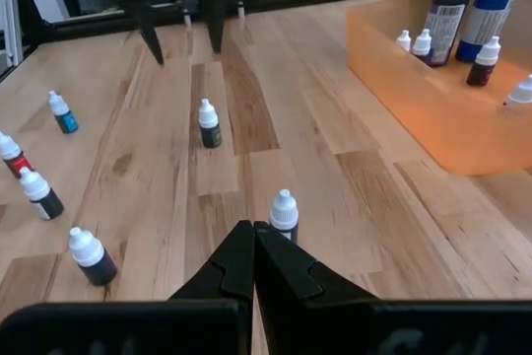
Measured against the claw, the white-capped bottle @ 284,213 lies right.
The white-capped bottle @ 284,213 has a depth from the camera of 7.7 inches.
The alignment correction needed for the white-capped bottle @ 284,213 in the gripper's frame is 1.1 inches right and 1.3 inches down.
